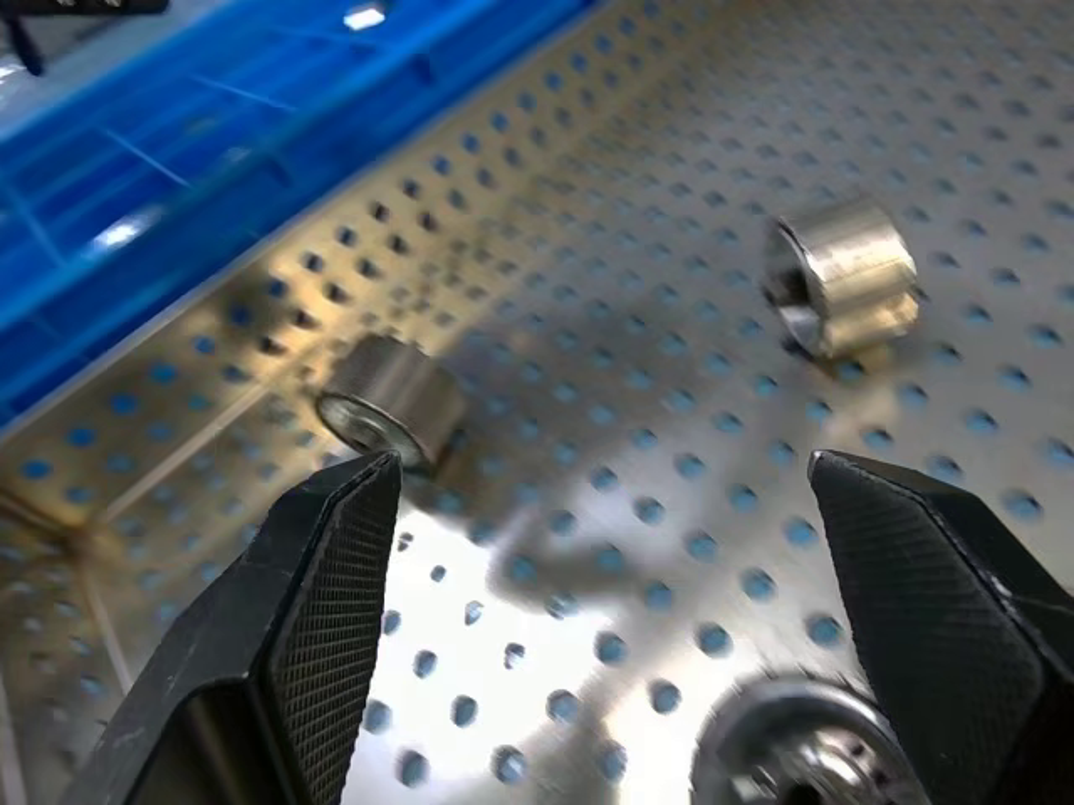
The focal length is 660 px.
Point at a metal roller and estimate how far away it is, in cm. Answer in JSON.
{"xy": [390, 398], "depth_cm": 17.2}
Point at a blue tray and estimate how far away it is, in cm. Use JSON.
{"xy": [259, 108], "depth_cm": 33.8}
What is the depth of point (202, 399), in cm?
21.8
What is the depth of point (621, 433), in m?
0.175
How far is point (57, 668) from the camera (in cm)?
17.7
